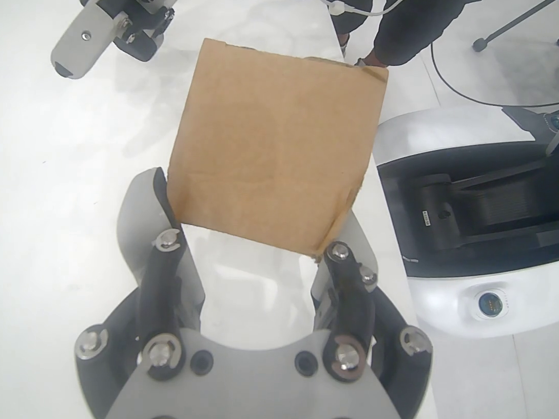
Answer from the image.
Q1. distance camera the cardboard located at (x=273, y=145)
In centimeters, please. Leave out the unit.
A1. 9.7

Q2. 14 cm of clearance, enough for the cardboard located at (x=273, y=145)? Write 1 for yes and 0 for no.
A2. 1

